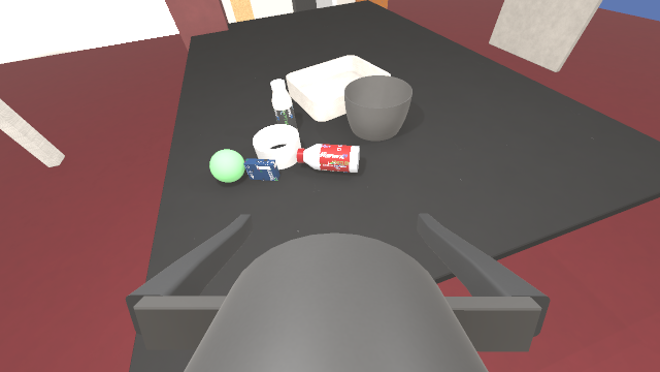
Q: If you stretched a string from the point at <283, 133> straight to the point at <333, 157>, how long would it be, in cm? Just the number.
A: 16
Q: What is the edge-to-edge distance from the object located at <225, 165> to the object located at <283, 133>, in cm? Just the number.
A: 3
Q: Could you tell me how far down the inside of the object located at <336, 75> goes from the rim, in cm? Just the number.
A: 5
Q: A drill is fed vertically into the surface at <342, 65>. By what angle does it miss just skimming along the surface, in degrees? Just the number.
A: 0
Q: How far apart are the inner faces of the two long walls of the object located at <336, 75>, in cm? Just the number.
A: 20
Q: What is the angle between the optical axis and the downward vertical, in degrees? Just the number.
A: 42
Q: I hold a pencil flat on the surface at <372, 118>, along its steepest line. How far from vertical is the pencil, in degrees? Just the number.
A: 4
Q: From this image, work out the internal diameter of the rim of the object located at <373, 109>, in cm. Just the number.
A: 15
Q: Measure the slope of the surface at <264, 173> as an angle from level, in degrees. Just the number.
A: 90
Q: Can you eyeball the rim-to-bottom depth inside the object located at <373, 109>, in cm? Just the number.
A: 9
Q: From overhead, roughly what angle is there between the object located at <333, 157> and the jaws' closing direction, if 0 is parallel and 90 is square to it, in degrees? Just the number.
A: 10
